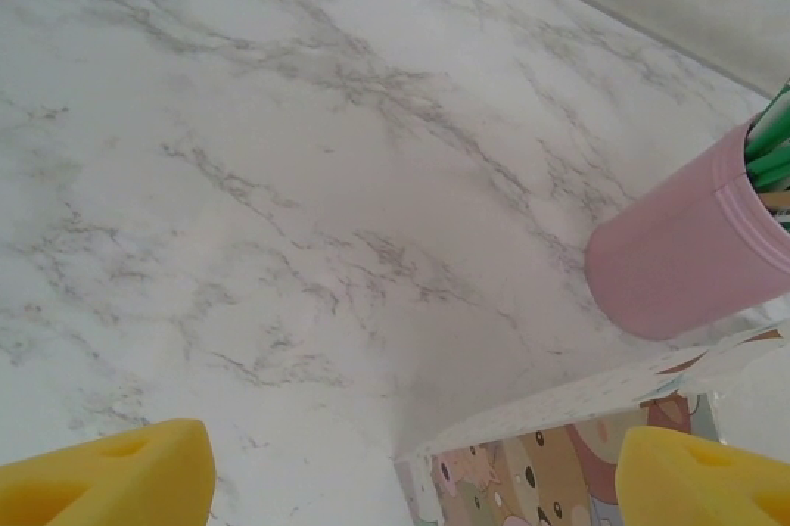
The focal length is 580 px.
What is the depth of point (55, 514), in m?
0.072
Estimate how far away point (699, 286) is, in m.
0.364
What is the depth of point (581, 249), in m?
0.453
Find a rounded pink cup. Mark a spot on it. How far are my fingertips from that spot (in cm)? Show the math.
Where the fingertips would meet: pixel (416, 455), depth ≈ 9.5 cm
Rounded pink cup: pixel (696, 254), depth ≈ 35.0 cm
Ahead = object depth - fingertip depth = 35.0 - 9.5 = 25.5 cm
Right of the fingertips ≈ 17.4 cm
Down from the fingertips ≈ -4.3 cm
Total distance = √(ahead² + right² + down²) = √(25.5² + 17.4² + (-4.3)²) = 31.2 cm
